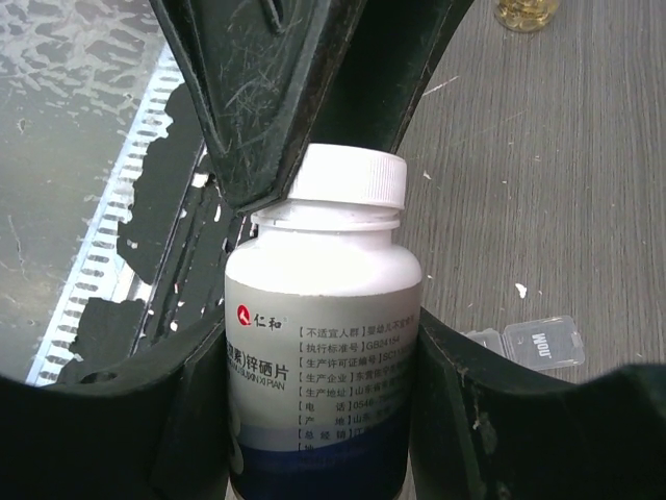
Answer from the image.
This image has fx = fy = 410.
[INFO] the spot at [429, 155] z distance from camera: 12 inches
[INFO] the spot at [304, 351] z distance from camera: 3 inches
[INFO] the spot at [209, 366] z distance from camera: 4 inches
